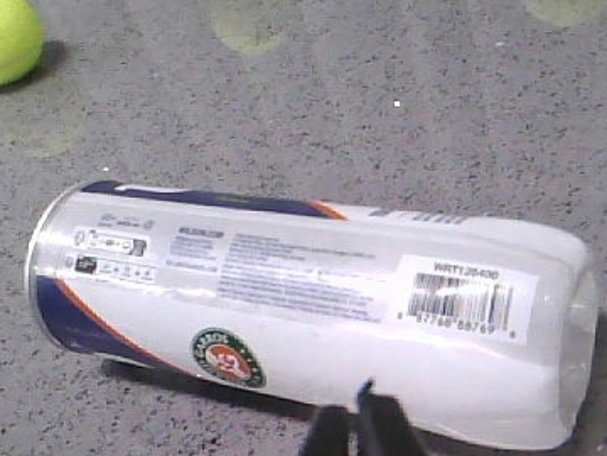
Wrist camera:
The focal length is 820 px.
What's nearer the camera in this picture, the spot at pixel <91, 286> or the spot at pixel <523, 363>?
spot at pixel <523, 363>
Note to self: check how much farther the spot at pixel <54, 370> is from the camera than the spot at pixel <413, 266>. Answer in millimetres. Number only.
114
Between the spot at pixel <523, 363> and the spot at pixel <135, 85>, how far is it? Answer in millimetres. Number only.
383
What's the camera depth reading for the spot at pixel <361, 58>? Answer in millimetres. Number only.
487
